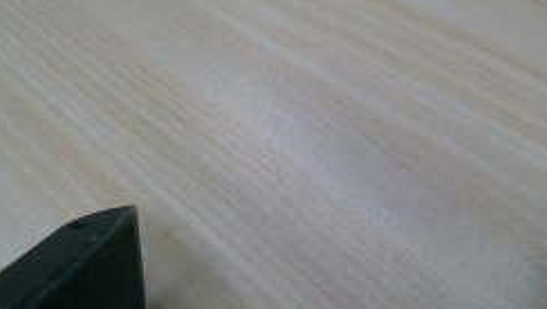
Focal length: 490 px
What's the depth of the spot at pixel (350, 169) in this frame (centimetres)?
11.2 centimetres.

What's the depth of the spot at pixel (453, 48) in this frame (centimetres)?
12.9 centimetres.

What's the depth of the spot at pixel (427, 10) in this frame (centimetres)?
13.7 centimetres.

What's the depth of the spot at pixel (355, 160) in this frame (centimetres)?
11.3 centimetres.

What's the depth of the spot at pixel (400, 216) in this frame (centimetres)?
10.5 centimetres.

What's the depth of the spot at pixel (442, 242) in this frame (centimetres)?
10.1 centimetres.

